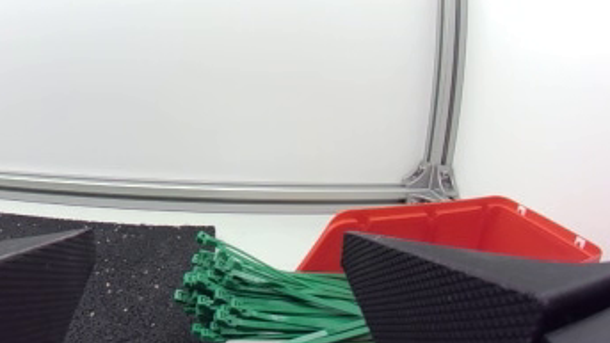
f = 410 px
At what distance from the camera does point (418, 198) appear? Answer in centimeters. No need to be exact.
66 centimeters
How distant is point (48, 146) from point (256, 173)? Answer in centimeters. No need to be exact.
35 centimeters
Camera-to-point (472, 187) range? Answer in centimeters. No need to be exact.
61 centimeters
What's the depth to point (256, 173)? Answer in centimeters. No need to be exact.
65 centimeters
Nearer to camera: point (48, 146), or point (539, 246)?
point (539, 246)
